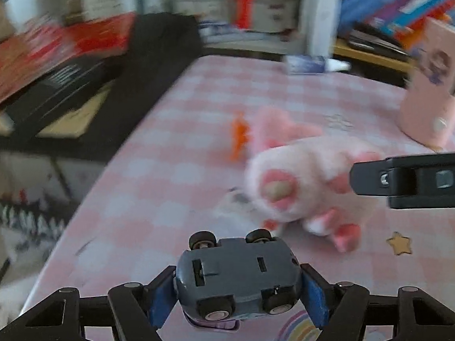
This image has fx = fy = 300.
| depth order the pink plush toy at (297, 171) vs the grey toy car at (251, 275) - farther | The pink plush toy |
| the grey toy car at (251, 275) real-world length | 5.3 cm |
| 3D distance between the grey toy car at (251, 275) and the pink plush toy at (297, 171) | 10.3 cm |
